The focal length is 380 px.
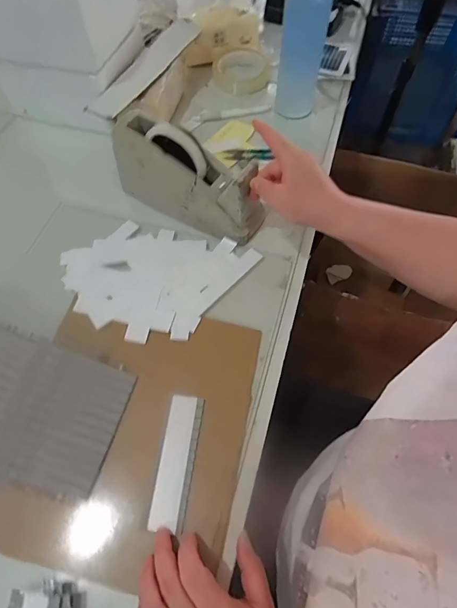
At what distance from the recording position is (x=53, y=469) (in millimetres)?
367

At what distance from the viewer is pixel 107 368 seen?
416 millimetres

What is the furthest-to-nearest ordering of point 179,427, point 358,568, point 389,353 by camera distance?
point 389,353, point 179,427, point 358,568

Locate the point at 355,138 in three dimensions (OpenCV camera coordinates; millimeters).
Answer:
(548, -717, 1657)

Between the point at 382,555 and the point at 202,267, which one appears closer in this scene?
the point at 382,555

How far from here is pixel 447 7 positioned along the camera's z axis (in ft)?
4.21

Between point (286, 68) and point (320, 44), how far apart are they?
0.06 meters

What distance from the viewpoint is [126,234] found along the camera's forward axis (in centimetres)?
52.8

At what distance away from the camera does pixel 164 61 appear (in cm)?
68.1

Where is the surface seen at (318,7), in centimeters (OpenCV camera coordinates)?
(12.6, -41.6, 53.1)

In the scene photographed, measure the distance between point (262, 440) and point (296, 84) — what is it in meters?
0.56

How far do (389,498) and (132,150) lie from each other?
0.46 meters

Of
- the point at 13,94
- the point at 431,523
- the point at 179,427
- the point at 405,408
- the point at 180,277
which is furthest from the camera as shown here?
the point at 13,94

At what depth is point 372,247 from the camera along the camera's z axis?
16.09 inches

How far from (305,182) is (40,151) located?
19.40 inches

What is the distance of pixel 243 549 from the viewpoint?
0.35m

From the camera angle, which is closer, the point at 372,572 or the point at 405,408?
the point at 372,572

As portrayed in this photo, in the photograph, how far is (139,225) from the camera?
543 millimetres

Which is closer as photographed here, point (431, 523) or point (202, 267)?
point (431, 523)

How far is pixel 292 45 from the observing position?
0.58m

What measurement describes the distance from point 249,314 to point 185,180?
0.627 feet

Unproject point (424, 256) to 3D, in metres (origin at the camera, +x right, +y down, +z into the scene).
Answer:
(0.199, -0.049, 0.393)

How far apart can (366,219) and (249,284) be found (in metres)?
0.16
